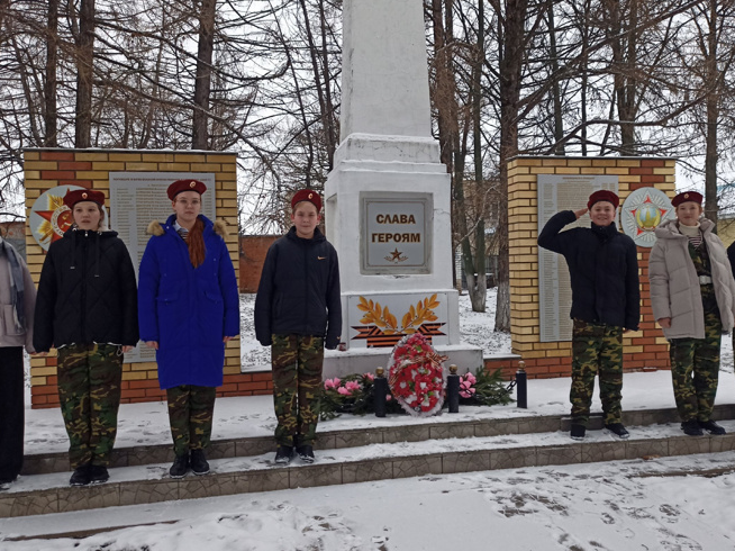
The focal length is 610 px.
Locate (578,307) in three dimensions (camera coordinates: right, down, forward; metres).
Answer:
(1.45, 0.22, 4.19)

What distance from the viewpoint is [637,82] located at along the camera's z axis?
9.18 meters

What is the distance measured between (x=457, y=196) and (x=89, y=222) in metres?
10.4

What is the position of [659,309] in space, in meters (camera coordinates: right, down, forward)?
(2.03, 0.24, 4.23)

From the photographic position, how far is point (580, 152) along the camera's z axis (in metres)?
10.9

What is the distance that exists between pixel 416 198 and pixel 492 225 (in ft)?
19.8

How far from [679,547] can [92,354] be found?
3.18 m

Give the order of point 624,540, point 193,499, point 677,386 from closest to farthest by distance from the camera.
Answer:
point 624,540 < point 193,499 < point 677,386

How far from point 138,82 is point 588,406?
7648mm

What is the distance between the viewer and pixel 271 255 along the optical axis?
3.87m

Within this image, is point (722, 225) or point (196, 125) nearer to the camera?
point (196, 125)

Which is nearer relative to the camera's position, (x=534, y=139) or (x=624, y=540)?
(x=624, y=540)

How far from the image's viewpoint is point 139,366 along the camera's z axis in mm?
5467

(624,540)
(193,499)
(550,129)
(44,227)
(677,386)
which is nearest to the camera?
(624,540)

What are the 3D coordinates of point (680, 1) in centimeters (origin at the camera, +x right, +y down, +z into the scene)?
(439, -384, 845)

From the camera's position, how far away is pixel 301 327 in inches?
149

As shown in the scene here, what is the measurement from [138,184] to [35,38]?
2.96 m

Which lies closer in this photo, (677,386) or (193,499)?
(193,499)

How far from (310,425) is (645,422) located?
8.33 ft

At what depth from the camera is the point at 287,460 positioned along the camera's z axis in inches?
148

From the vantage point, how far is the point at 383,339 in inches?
205

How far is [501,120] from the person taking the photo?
31.5ft

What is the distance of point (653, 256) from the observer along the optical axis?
14.1 ft
